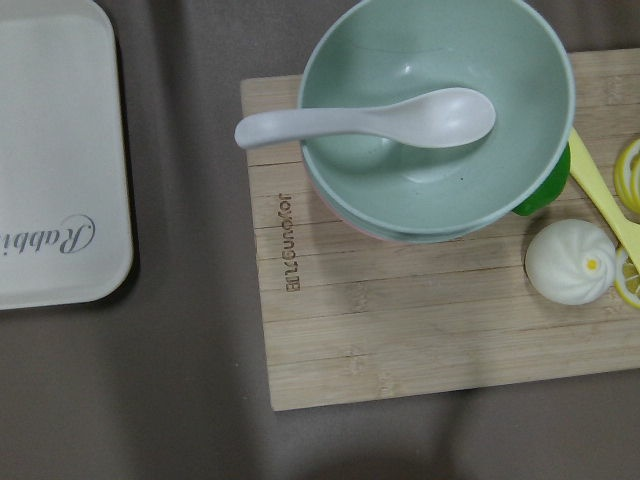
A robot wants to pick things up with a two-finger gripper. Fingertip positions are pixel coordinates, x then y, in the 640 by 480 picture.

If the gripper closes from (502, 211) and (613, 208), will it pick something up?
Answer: No

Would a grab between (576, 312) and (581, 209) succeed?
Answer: Yes

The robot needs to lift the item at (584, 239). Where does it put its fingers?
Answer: [[556, 317], [563, 204]]

